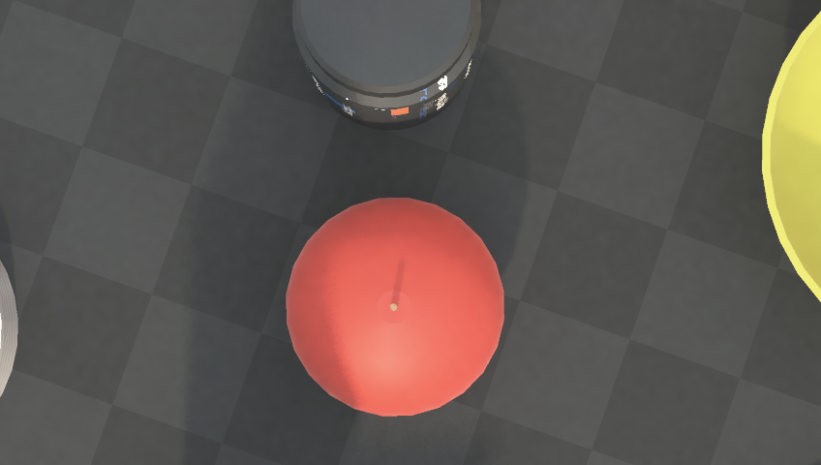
How far is it from the spot at pixel [117, 134] over to the spot at pixel [86, 122]? (in mm) No need to be exact. Reply in plain English.
13mm or so.
What's the z-distance of the spot at pixel [434, 276] from the camera? (in mm) No need to be exact. Reply in plain English.
518mm, roughly.
What's the range from the camera to the spot at pixel [86, 122]? (in mm) No need to be exact. Reply in plain English.
The depth is 594mm.
How far is the spot at pixel [605, 274] from me, looking through this camera? (in mm) No need to be exact. Reply in plain English.
Somewhere near 592mm.
what is distance of the spot at pixel [440, 91] to the camera
(in mm) No need to be exact. Reply in plain English.
Roughly 519mm from the viewpoint.
